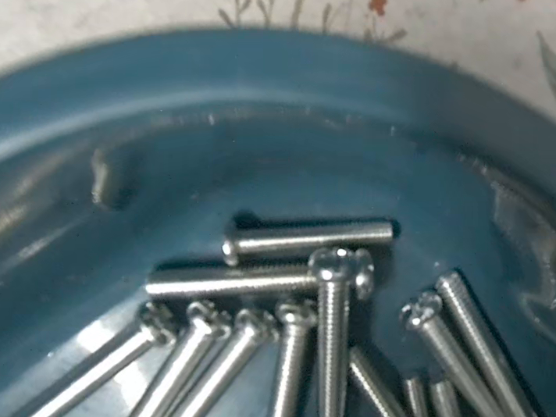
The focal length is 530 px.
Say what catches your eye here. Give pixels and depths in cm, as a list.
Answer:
- screws (328, 345): 10.4 cm

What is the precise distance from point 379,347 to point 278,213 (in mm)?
33

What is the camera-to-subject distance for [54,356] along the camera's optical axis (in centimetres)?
11.5

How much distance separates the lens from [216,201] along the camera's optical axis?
0.11 metres

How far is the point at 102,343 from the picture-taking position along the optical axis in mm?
113

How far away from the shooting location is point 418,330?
104 millimetres

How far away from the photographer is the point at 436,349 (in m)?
0.10

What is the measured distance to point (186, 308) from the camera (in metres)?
0.11

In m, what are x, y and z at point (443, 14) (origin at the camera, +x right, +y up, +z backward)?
(0.034, 0.037, -0.104)

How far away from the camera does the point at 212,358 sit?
0.11m

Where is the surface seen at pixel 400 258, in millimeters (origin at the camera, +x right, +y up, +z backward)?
(25, -10, -105)

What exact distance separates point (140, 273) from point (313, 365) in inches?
1.46

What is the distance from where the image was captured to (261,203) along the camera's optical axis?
0.348 ft

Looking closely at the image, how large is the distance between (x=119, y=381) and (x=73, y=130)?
7.9 cm

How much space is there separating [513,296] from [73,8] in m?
0.10
